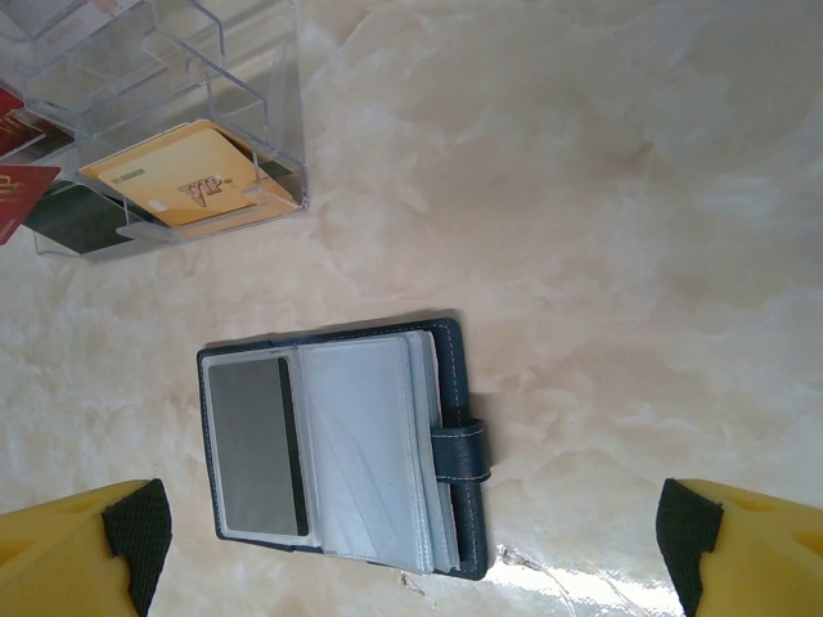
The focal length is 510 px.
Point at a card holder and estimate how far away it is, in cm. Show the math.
Position in the image: (392, 494)
Opposite edges: (333, 333), (356, 557)
Size in pixels = √((356 - 333)² + (557 - 333)²) = 225 px
True size ≈ 9.8 cm
Distance = focal length × true size / size in pixels = 510 × 9.8 / 225 = 22.2 cm
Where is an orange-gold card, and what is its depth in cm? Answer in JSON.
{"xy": [189, 176], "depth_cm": 22.8}
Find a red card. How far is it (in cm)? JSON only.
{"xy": [23, 183], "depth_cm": 24.0}
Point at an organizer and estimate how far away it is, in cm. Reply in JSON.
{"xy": [81, 63], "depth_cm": 21.4}
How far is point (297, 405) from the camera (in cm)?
23.4
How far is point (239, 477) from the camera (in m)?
0.26
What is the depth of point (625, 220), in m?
0.17
